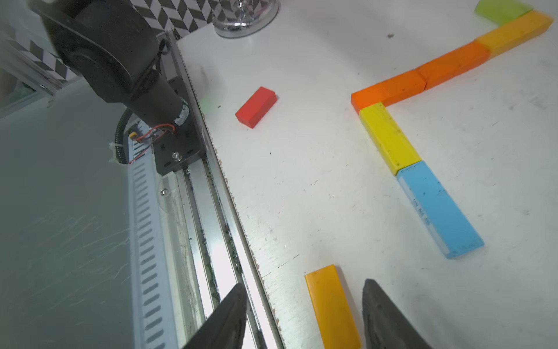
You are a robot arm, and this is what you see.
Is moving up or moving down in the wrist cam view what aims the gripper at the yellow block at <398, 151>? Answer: up
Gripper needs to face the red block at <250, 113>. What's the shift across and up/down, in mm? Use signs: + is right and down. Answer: [-62, -43]
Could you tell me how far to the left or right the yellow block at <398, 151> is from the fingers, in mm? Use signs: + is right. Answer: 112
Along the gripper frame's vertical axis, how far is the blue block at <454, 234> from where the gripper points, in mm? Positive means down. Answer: 25
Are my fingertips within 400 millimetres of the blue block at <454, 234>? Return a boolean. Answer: True
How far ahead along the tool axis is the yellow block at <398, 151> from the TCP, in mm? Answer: 142
